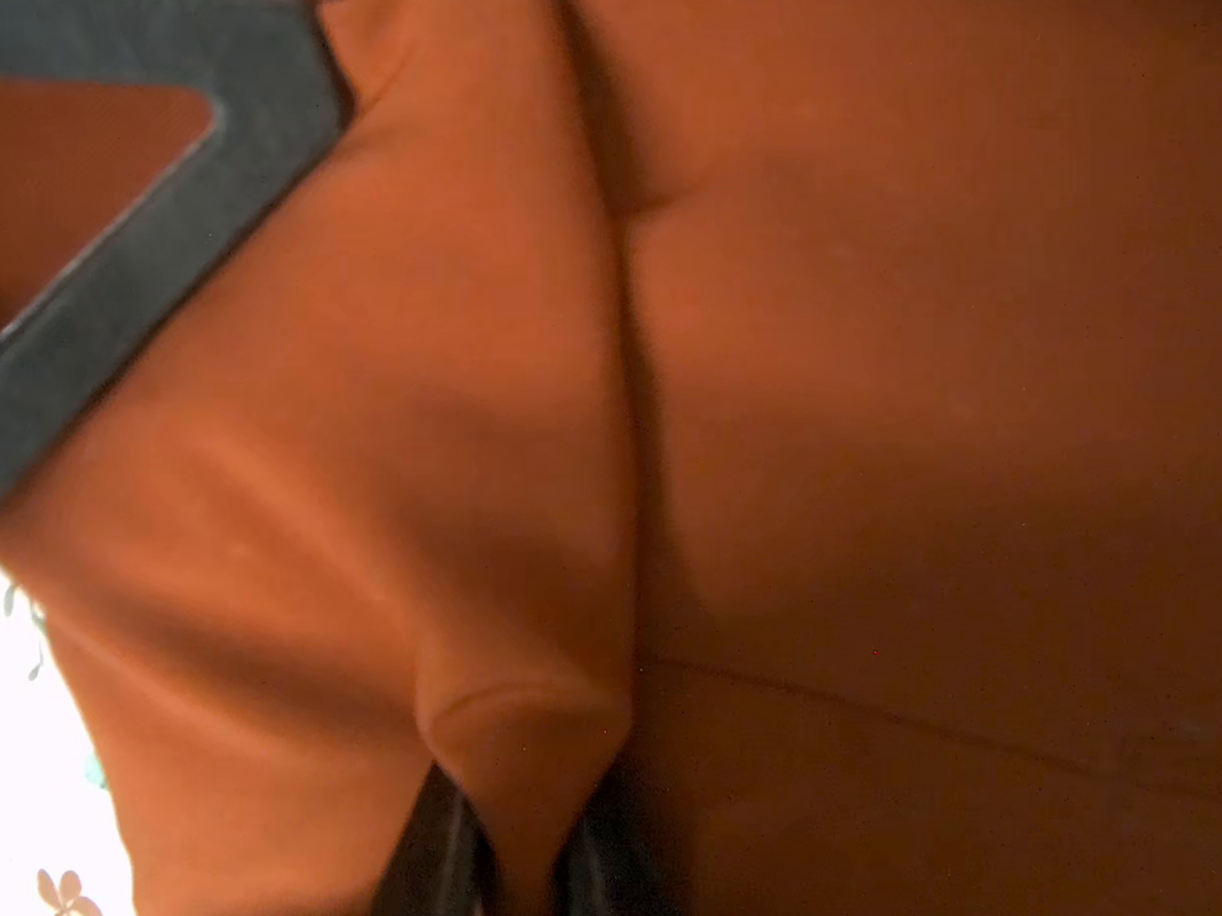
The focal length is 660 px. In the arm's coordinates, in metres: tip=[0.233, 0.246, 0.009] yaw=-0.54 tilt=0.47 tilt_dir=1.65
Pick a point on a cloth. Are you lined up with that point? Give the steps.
Cloth: pixel (835, 389)
Going straight down, the gripper lands at: (540, 773)
Error right in the image ≈ 0.037 m
Error up in the image ≈ 0.053 m
Image right, in the arm's axes = (cos(yaw), sin(yaw)) = (cos(-0.54), sin(-0.54)) = (0.858, -0.514)
Image up, in the arm's axes = (-sin(yaw), cos(yaw)) = (0.514, 0.858)
Move = error right · image right + error up · image up = 0.037 · (0.858, -0.514) + 0.053 · (0.514, 0.858) = (0.059, 0.026) m
Target = tip + move = (0.233, 0.246) + (0.059, 0.026) = (0.292, 0.272) m
Length of the move = √(0.059² + 0.026²) = 0.064 m
Lined up (within 0.02 m)? 0.064 ≥ 0.02, so no
